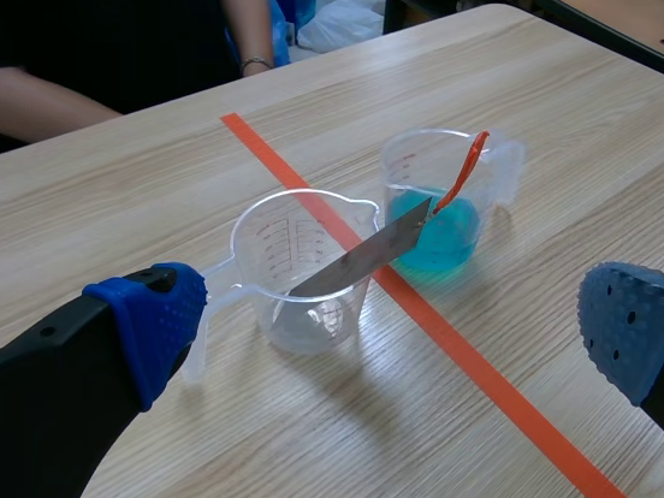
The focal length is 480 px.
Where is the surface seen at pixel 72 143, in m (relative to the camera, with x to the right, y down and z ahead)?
(-0.272, -0.111, 0.511)

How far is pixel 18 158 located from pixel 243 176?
0.232m

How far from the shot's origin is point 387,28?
4.929ft

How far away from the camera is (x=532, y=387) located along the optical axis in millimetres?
322

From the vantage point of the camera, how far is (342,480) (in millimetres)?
283

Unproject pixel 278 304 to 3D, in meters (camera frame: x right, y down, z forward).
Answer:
(-0.031, 0.033, 0.278)

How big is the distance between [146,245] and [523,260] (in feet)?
1.069

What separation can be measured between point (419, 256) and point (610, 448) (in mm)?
185

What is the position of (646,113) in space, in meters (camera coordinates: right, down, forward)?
(0.381, -0.164, 0.555)

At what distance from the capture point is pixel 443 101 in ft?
1.866

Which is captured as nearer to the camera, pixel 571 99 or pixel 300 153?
pixel 300 153

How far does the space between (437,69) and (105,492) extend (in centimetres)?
57.9

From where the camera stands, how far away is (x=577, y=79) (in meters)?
0.605

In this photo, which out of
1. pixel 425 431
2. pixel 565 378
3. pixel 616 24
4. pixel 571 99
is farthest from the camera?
pixel 616 24

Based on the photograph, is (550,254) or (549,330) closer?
(549,330)

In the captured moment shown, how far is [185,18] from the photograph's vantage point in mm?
698

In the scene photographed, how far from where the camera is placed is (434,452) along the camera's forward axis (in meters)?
0.293

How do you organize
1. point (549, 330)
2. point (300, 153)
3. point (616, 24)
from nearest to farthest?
point (549, 330), point (300, 153), point (616, 24)

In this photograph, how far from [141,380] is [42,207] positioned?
0.425m

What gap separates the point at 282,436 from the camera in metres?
0.302

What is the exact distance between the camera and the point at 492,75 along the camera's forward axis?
2.004 feet

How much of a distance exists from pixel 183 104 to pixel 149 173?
0.129m

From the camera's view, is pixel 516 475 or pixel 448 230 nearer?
pixel 516 475
